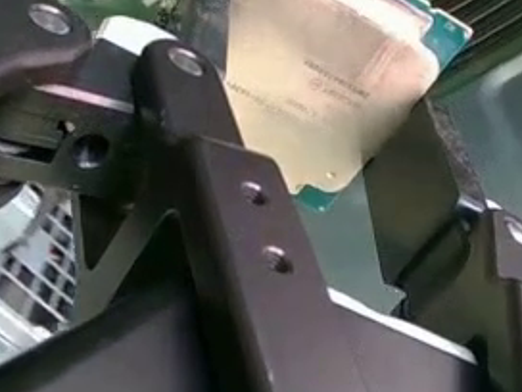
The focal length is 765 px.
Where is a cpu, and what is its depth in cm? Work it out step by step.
Position in the image: (332, 60)
Edges: (226, 13), (399, 120)
Size in pixels = √((399 − 226)² + (120 − 13)²) = 203 px
Physical size ≈ 4.1 cm
Depth = focal length × physical size / size in pixels = 765 × 4.1 / 203 = 15.5 cm
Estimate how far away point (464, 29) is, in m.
0.145
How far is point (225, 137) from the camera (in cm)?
9.9
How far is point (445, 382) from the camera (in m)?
0.086
